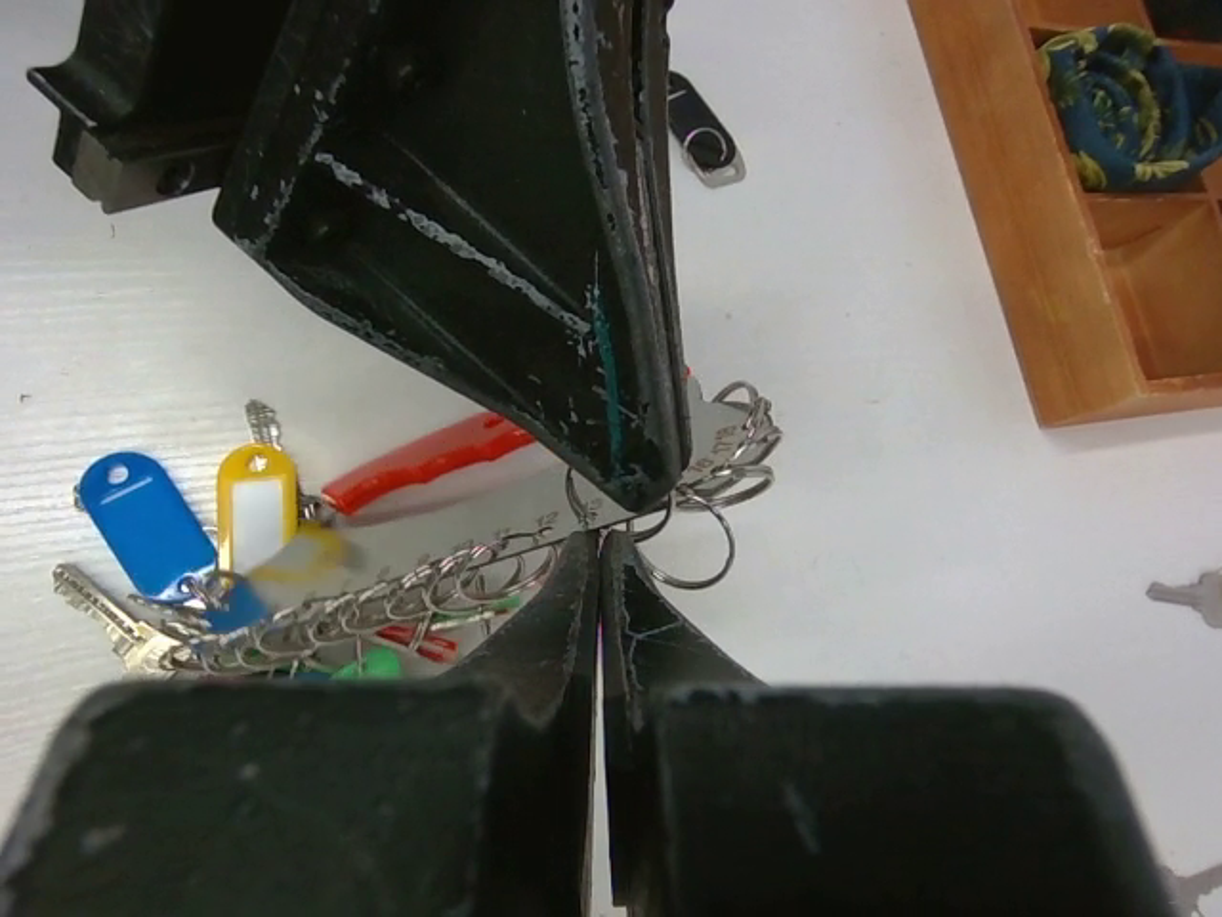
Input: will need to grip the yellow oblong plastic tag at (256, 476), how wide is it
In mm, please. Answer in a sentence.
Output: A grasp on the yellow oblong plastic tag at (256, 476) requires a jaw opening of about 22 millimeters.
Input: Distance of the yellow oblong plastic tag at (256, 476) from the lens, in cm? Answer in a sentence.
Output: The camera is separated from the yellow oblong plastic tag at (256, 476) by 22.3 centimeters.
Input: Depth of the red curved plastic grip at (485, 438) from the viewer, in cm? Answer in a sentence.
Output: The distance between the lens and the red curved plastic grip at (485, 438) is 24.0 centimeters.
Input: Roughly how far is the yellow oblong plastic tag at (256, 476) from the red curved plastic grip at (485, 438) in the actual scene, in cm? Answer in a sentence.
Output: The distance from the yellow oblong plastic tag at (256, 476) to the red curved plastic grip at (485, 438) is 7.0 centimeters.
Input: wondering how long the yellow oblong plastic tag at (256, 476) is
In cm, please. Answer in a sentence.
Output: In real life, the yellow oblong plastic tag at (256, 476) is about 3.7 centimeters long.
